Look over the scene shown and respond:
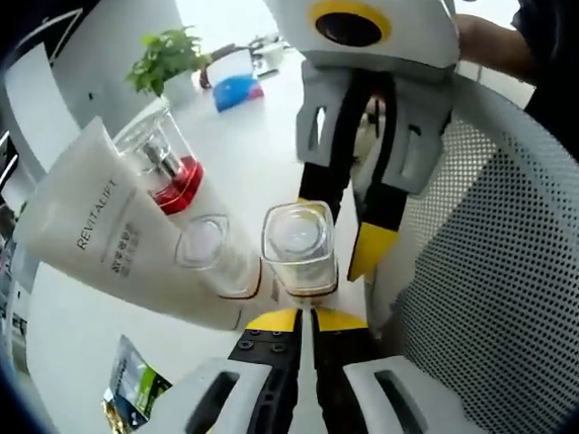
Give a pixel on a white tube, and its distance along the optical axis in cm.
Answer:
(120,241), 6.6 cm

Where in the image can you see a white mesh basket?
(490, 271)

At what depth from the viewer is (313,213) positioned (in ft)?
0.280

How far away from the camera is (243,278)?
103 mm

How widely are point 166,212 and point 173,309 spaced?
0.168ft

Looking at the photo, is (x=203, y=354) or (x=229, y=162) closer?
(x=203, y=354)

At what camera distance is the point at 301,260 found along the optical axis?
77mm

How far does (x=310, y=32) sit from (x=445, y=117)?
0.072 metres

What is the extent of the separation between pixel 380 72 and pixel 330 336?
124mm

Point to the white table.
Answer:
(247,150)

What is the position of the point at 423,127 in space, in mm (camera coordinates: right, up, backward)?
(63, 43, -81)

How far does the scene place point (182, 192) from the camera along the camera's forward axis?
10.6 cm

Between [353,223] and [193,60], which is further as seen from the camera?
[193,60]

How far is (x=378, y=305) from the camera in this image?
16.3cm

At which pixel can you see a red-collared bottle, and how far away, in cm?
(161, 160), 9.6 cm

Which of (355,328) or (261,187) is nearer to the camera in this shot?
(355,328)

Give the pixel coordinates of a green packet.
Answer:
(136,398)

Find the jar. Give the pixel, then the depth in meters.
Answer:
[300, 249], 0.079 meters

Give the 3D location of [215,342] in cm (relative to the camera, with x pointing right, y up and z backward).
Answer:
(-7.1, -11.8, -16.9)

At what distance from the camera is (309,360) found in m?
0.146

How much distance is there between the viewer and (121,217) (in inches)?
2.67

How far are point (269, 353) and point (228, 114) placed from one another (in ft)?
1.705

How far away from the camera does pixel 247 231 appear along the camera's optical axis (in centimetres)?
24.0
